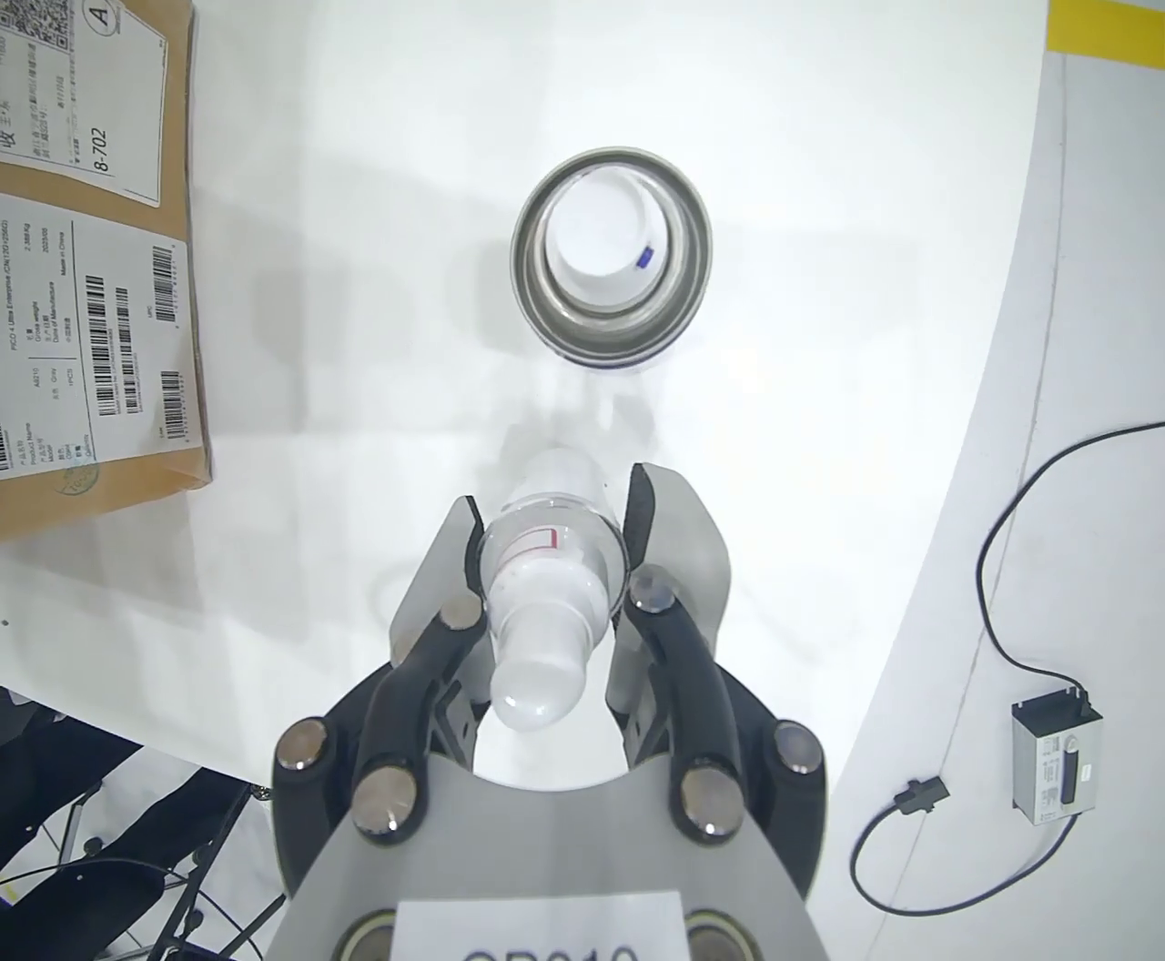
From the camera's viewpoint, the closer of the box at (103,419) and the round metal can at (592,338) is the round metal can.
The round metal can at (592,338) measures four centimetres across.
